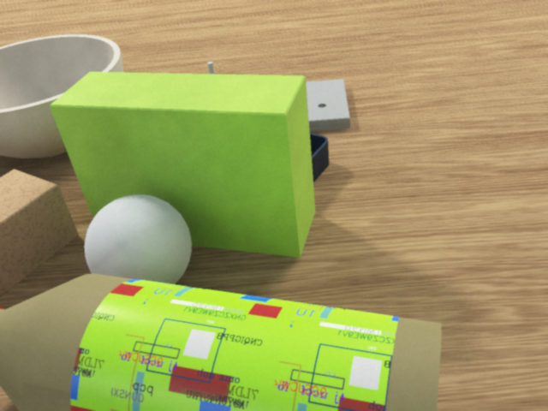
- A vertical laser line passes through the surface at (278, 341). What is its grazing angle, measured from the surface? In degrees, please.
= 87
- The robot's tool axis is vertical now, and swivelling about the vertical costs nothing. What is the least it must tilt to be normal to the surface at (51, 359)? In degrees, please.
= 39
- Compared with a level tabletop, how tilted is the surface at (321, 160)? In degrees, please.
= 90
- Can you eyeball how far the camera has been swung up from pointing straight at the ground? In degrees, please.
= 53
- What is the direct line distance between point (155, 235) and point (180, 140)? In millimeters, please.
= 53
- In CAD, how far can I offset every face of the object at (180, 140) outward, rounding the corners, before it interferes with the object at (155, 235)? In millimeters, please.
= 6
